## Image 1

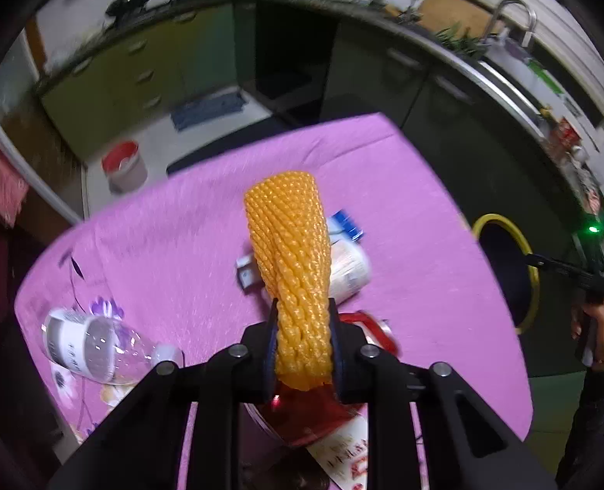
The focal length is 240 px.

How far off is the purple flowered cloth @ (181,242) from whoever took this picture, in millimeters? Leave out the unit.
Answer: 217
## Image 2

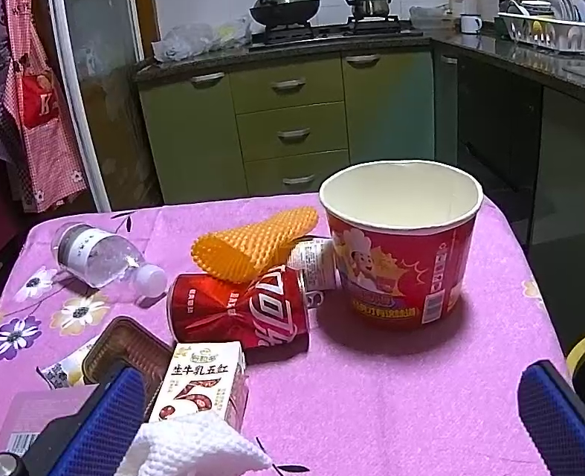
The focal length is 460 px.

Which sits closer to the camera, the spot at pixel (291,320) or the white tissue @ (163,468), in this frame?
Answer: white tissue @ (163,468)
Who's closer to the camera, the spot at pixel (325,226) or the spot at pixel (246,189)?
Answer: spot at pixel (325,226)
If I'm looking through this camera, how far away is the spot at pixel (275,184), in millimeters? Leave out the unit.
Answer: 2044
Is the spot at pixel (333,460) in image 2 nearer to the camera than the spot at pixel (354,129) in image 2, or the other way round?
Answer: spot at pixel (333,460) in image 2
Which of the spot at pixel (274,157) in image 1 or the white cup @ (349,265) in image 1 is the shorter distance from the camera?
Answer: white cup @ (349,265) in image 1
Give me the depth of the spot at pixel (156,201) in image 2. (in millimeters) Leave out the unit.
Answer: 2018
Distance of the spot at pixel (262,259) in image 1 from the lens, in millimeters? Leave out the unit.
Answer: 133
